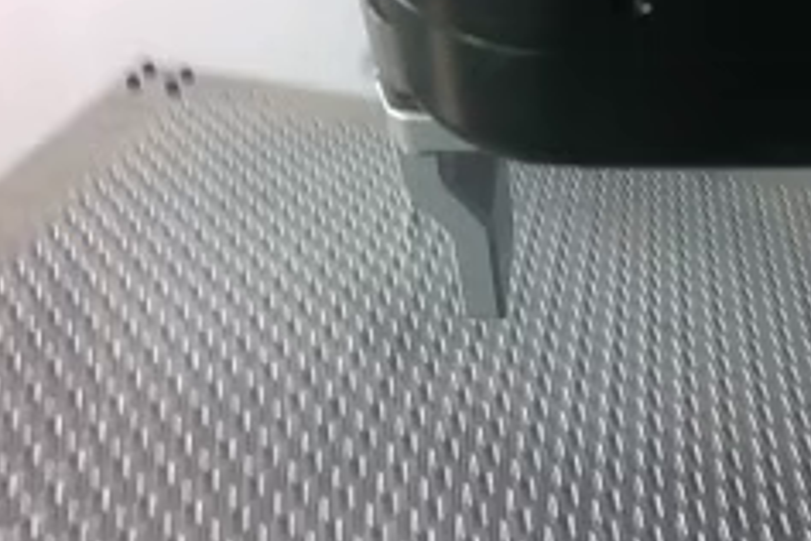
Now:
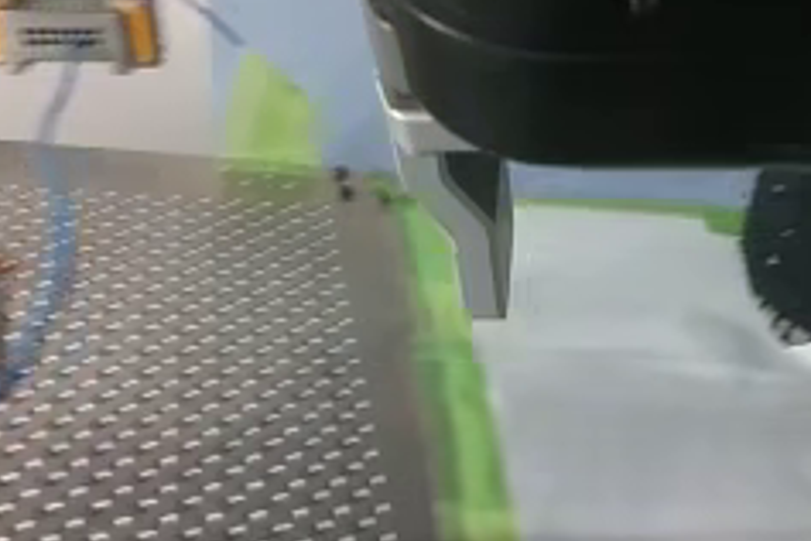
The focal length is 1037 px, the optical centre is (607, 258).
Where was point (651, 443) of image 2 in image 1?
out of view
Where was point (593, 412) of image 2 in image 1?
out of view
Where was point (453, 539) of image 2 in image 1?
out of view
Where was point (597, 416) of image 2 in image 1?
out of view
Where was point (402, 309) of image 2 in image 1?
out of view
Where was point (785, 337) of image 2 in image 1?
out of view
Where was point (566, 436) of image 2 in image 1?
out of view
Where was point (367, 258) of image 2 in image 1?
out of view
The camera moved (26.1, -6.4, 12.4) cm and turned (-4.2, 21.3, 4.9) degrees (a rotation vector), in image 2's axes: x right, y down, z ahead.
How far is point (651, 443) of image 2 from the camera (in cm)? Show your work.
In image 1: out of view, so can't triangulate
Estimated depth ≈ 64.8 cm
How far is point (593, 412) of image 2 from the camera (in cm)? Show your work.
In image 1: out of view, so can't triangulate
Estimated depth ≈ 65.5 cm
